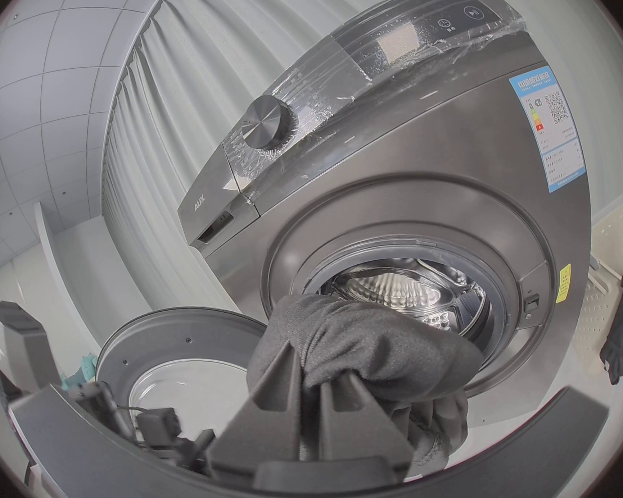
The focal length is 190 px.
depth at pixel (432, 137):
13 cm.
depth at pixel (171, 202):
116 cm.
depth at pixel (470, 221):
15 cm.
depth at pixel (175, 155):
96 cm.
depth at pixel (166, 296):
197 cm.
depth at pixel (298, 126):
17 cm.
